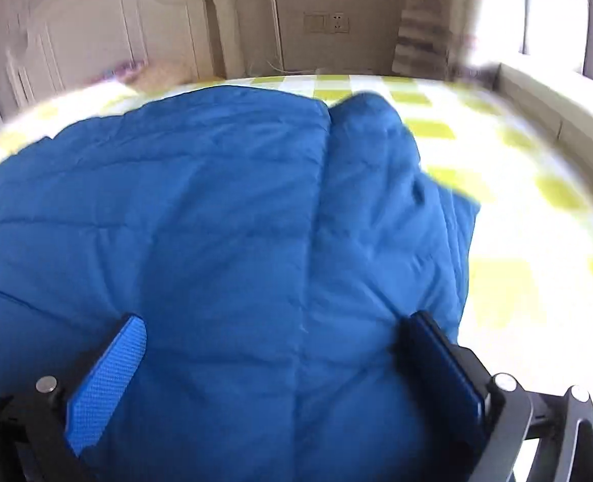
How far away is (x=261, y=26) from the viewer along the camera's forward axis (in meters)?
1.01

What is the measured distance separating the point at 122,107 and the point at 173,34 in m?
0.80

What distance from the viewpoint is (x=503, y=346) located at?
0.435 ft

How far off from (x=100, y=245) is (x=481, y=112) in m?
0.50

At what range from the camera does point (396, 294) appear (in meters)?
0.12

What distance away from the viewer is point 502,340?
0.14 metres

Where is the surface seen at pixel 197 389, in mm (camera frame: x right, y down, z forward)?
(-34, 52, 96)

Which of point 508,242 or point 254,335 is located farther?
point 508,242

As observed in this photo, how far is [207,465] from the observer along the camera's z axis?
0.258 ft

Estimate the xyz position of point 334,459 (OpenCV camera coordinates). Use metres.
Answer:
(0.013, 0.071, 0.083)

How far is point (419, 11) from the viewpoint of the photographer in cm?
67.9

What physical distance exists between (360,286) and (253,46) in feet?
4.12

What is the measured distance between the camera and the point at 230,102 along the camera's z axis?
0.745ft

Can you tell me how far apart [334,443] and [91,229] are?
14.9 centimetres

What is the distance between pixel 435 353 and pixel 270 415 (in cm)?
5.7

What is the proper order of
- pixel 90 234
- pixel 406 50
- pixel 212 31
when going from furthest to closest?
1. pixel 212 31
2. pixel 406 50
3. pixel 90 234

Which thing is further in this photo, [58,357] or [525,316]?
[525,316]

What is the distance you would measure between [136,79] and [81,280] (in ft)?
3.91

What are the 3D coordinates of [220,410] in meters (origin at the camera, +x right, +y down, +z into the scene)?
(-0.025, 0.057, 0.092)

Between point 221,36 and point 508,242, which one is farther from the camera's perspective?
point 221,36

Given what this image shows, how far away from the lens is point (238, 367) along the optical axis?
0.333 ft

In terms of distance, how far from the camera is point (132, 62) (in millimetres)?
1035

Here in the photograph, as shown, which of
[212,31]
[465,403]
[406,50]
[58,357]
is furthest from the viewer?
[212,31]
